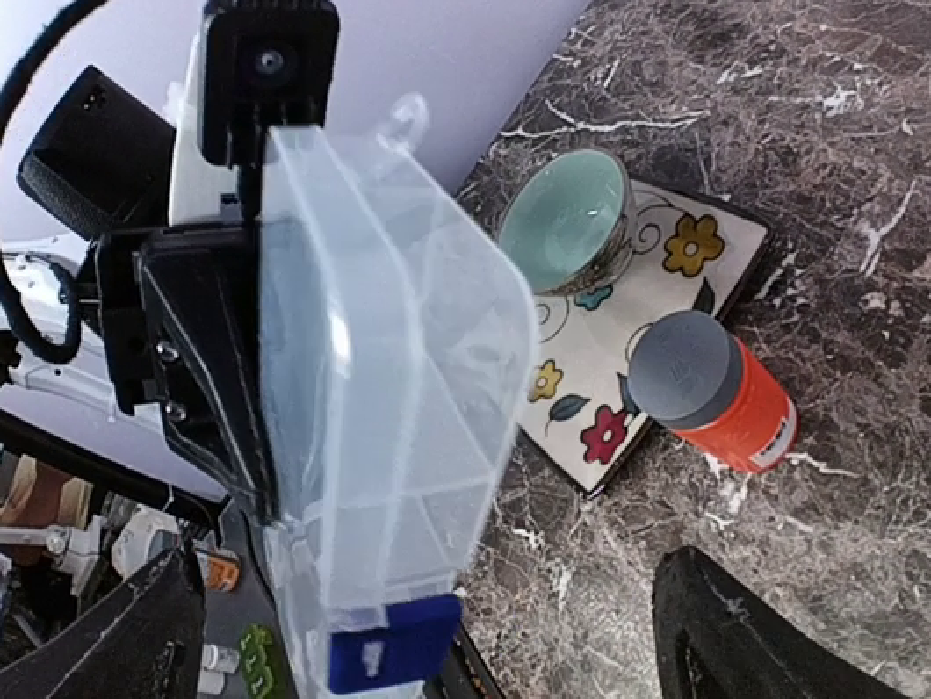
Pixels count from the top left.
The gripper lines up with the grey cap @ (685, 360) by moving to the right.
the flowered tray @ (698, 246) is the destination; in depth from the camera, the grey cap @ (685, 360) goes farther
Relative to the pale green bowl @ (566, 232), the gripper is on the left.
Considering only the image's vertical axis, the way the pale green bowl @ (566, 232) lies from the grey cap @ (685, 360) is up.
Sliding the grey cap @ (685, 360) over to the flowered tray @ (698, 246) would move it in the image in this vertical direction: up.
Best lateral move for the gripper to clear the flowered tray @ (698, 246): left.
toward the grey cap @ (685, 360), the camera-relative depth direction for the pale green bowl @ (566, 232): closer
